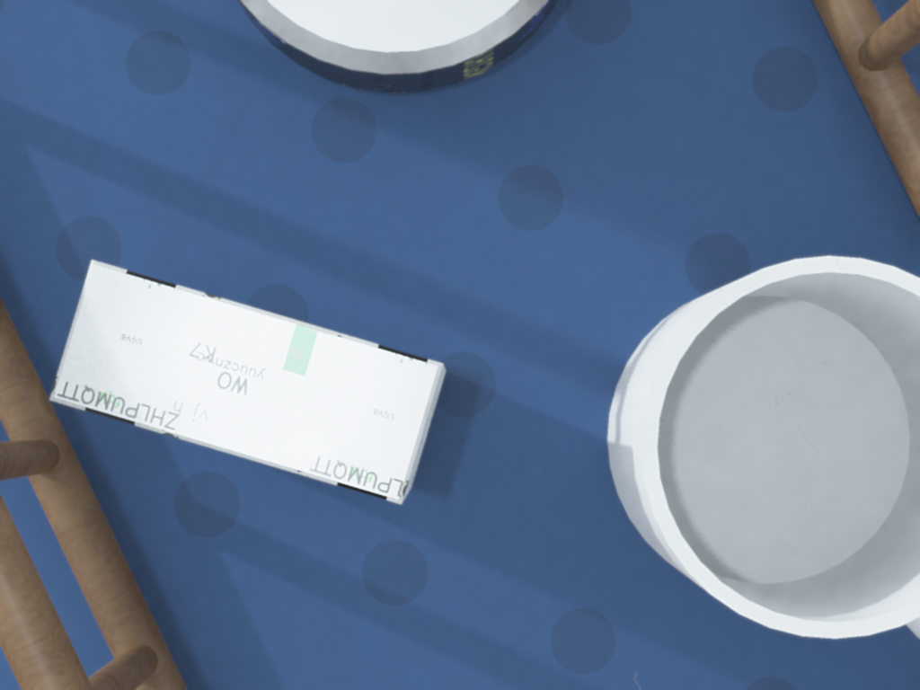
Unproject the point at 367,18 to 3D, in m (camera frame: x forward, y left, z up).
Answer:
(0.422, 0.020, 0.070)

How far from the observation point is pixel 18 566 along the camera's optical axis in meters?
0.359

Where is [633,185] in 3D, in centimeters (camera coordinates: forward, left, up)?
(45.7, -4.0, 3.7)

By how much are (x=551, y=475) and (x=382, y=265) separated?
0.204ft

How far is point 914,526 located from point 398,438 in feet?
0.396

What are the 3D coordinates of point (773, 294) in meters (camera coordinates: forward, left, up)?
(0.445, -0.071, 0.011)

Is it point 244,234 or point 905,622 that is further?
point 244,234

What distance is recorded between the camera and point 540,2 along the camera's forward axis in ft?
1.397

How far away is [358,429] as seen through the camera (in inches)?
14.77

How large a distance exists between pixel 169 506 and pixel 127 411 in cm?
8.3

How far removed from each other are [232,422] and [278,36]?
9.7 centimetres

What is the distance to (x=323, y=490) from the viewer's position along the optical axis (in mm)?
454

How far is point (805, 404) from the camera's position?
45.1 centimetres

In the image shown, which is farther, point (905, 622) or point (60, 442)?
point (60, 442)

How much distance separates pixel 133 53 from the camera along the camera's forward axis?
1.501 feet

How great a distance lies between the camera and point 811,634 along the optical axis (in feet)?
1.213

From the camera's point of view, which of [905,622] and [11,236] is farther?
[11,236]

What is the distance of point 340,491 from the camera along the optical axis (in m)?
0.454

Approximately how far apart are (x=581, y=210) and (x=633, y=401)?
7.1 centimetres

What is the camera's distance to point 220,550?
454 millimetres

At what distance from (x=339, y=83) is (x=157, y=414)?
0.110m
